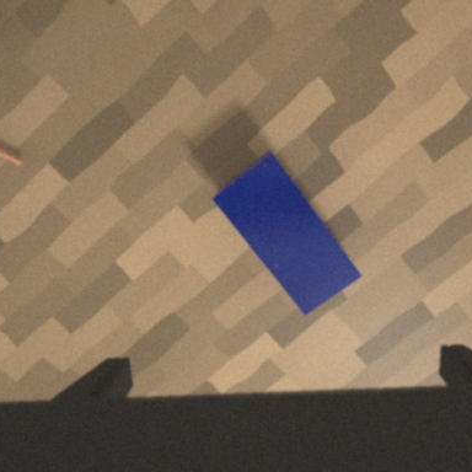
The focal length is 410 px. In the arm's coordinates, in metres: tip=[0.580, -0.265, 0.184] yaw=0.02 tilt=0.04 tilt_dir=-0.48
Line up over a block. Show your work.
Block: pixel (285, 232)
Spot straight below the gripper: (271, 253)
Gap right in the image ≈ 0.009 m
Gap up in the image ≈ 0.012 m
Image right, in the arm's axes = (cos(yaw), sin(yaw)) = (cos(0.02), sin(0.02)) = (1.000, 0.020)
Image up, in the arm's axes = (-sin(yaw), cos(yaw)) = (-0.020, 1.000)
Move = gap right * image right + gap up * image up = 0.009 * (1.000, 0.020) + 0.012 * (-0.020, 1.000) = (0.009, 0.012) m
Goal = tip + move = (0.580, -0.265) + (0.009, 0.012) = (0.589, -0.253) m
Length of the move = sqrt(0.009^2 + 0.012^2) = 0.015 m
Lined up before the move (within 0.02 m)? 0.015 < 0.02, so yes
